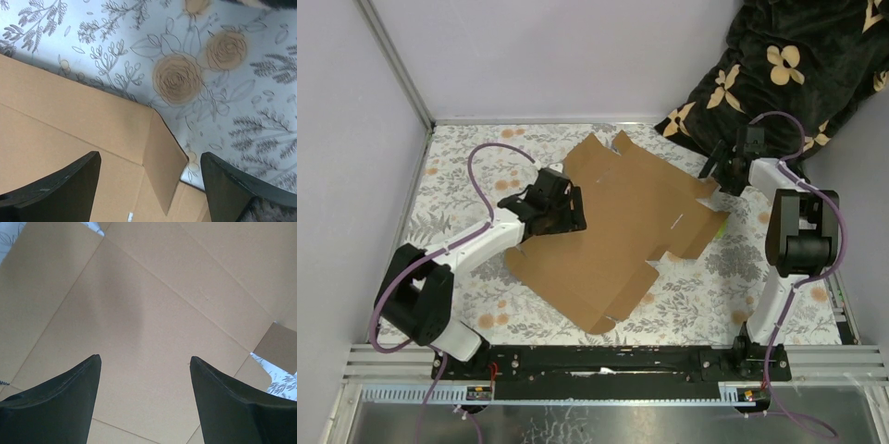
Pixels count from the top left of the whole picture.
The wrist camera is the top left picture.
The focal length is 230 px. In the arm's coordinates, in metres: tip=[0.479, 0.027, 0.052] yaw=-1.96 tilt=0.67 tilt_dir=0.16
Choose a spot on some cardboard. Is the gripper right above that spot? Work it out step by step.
Cardboard: pixel (32, 136)
Where the gripper would land: (166, 140)
Offset right in the picture ≈ -0.167 m
Offset up in the picture ≈ -0.025 m
Picture right, in the arm's axes = (cos(yaw), sin(yaw)) = (cos(-1.96), sin(-1.96)) = (-0.379, -0.925)
Picture up, in the arm's axes = (-sin(yaw), cos(yaw)) = (0.925, -0.379)
Move = offset right × picture right + offset up × picture up = -0.167 × (-0.379, -0.925) + (-0.025) × (0.925, -0.379) = (0.040, 0.164) m
New position = tip + move = (0.479, 0.027) + (0.040, 0.164) = (0.519, 0.191) m
Distance to move = √(0.040² + 0.164²) = 0.169 m
Lined up (within 0.02 m)? 0.169 ≥ 0.02, so no
